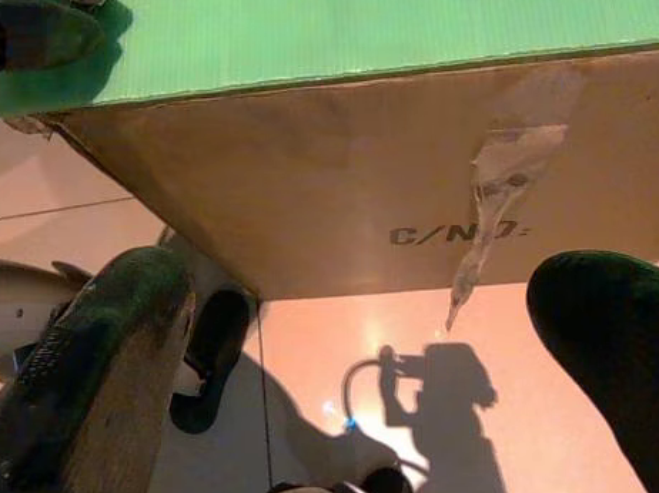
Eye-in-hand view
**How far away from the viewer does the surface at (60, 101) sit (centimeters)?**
29

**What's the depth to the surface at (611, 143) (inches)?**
14

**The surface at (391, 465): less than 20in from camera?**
No.

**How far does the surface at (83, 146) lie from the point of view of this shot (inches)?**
13

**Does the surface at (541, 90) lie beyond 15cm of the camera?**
Yes.

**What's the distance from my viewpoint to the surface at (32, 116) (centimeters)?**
29

